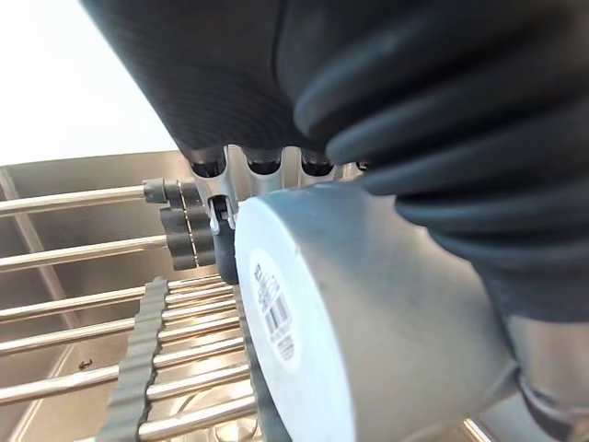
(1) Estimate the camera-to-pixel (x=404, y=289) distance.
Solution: 6.6 cm
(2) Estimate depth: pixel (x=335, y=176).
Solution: 12.9 cm
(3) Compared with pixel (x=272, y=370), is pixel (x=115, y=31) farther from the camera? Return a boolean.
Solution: false
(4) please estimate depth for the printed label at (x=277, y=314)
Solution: 8.1 cm
